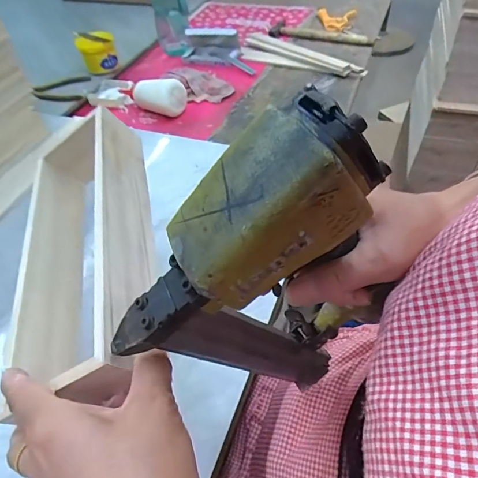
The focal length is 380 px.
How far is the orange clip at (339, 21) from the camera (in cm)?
95.0
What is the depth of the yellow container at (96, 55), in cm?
83.2
